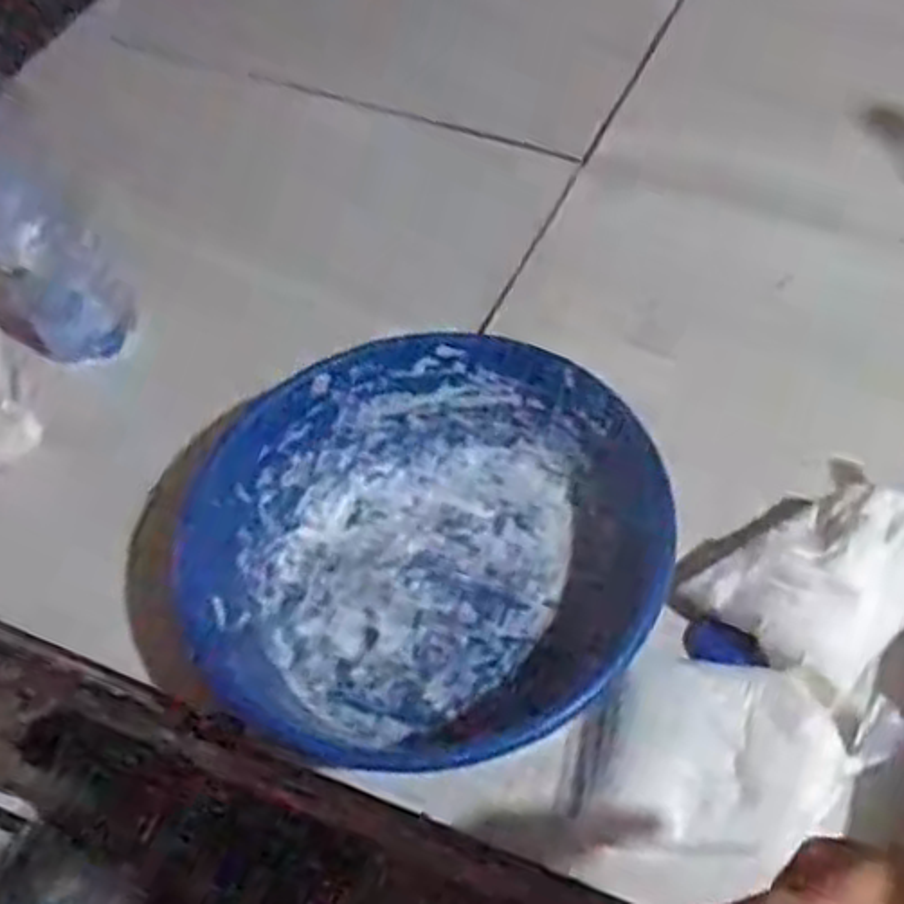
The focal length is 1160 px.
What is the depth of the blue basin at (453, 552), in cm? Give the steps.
Edges: (172, 552), (676, 552)
Actual size ≈ 28.3 cm
Size in pixels = 676 − 172 = 504 px
Depth = focal length × actual size ÷ size in pixels = 1160 × 28.3 ÷ 504 = 65.1 cm
